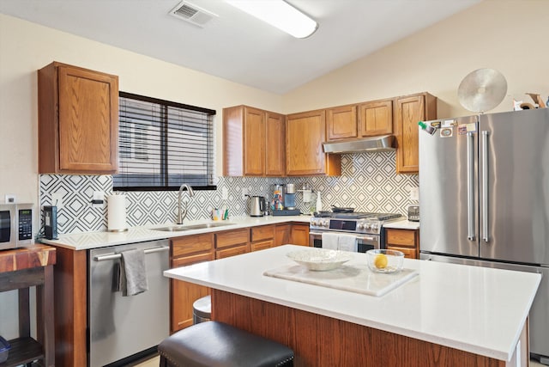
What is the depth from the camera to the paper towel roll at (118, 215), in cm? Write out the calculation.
Edge pixels: (116, 194), (117, 231)
Real span across the line of sight ≈ 32.3 cm
Apparent span = √((117 - 116)² + (231 - 194)²) = 37 px
Focal length ≈ 360 px
Depth = focal length × real span / apparent span = 360 × 32.3 / 37 = 314.3 cm
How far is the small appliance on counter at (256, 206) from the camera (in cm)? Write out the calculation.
Edge pixels: (256, 195), (256, 216)
Real span across the line of sight ≈ 27.2 cm
Apparent span = 216 - 195 = 21 px
Depth = focal length × real span / apparent span = 360 × 27.2 / 21 = 466.3 cm
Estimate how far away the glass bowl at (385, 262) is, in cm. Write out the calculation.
Edge pixels: (366, 259), (403, 259)
Real span across the line of sight ≈ 16.9 cm
Apparent span = 403 - 366 = 37 px
Depth = focal length × real span / apparent span = 360 × 16.9 / 37 = 164.4 cm
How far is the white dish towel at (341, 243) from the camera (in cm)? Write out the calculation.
Edge pixels: (321, 239), (357, 243)
Real span across the line of sight ≈ 36.8 cm
Apparent span = √((357 - 321)² + (243 - 239)²) = 36 px
Depth = focal length × real span / apparent span = 360 × 36.8 / 36 = 368.0 cm
